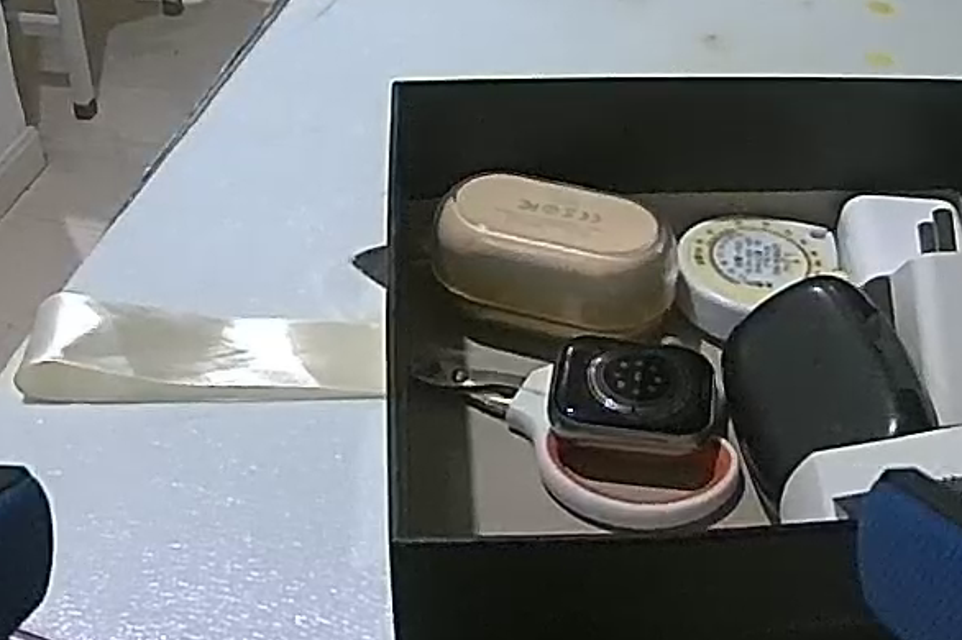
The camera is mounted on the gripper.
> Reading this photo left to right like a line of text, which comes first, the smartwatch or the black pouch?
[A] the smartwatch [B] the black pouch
A
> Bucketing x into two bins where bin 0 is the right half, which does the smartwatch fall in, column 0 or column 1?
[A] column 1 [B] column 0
B
